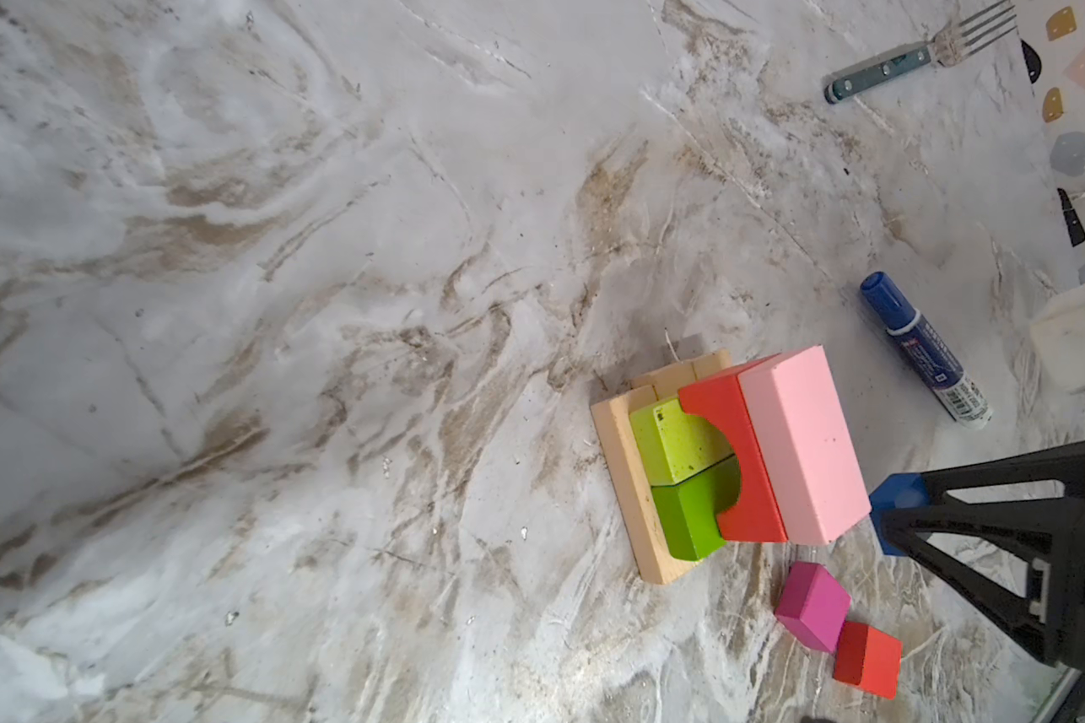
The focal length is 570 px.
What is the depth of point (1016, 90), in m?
0.477
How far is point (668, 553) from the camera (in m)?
0.237
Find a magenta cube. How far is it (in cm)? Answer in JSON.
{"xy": [813, 606], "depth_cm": 27.7}
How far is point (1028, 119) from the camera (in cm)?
48.4
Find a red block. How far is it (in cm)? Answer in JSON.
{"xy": [870, 652], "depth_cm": 29.4}
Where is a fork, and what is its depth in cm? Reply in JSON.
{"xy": [965, 37], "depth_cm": 41.7}
